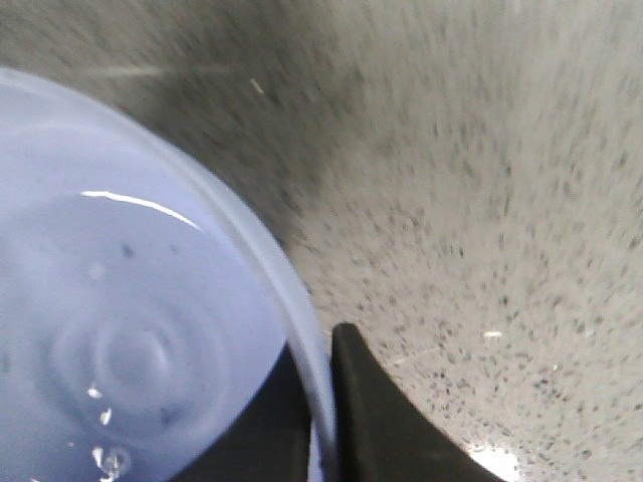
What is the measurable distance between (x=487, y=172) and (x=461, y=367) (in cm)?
7.1

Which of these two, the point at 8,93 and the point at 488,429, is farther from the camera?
the point at 488,429

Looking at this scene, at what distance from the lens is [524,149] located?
17.5 centimetres

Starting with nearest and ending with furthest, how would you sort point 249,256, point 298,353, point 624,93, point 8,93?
point 298,353 < point 8,93 < point 249,256 < point 624,93

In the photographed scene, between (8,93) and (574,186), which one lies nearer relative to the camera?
(8,93)

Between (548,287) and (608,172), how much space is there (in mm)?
45

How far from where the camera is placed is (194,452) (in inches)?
6.18

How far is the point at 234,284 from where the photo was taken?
15.4 cm

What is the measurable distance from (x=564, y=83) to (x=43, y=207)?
6.86 inches

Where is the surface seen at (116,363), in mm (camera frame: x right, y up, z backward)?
(-68, -43, -162)

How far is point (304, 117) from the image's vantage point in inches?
7.17

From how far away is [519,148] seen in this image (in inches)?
6.90

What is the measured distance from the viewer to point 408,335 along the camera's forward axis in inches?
7.11

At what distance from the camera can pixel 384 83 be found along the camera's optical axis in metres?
0.179

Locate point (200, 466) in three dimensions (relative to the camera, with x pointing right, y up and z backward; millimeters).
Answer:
(-16, -31, -64)

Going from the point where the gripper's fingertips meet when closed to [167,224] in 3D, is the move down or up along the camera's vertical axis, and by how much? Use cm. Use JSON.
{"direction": "up", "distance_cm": 3.4}

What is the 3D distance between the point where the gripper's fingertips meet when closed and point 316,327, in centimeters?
4.8

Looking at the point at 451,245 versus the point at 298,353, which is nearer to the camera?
the point at 298,353

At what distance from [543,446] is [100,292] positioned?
0.161 m

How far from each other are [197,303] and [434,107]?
0.107 metres

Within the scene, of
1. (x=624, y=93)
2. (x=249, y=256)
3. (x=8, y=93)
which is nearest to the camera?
(x=8, y=93)

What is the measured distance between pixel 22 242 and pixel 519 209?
0.163 m

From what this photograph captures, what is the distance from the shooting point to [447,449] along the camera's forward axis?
0.068m

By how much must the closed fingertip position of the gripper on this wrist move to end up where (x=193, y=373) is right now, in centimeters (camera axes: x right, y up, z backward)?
(-4.3, -1.4, -4.2)

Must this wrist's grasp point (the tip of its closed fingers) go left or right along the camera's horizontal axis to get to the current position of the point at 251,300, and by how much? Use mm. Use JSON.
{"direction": "left", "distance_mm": 24}

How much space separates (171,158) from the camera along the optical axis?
0.143 metres

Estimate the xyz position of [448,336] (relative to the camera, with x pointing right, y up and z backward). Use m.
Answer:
(0.045, -0.039, -0.179)
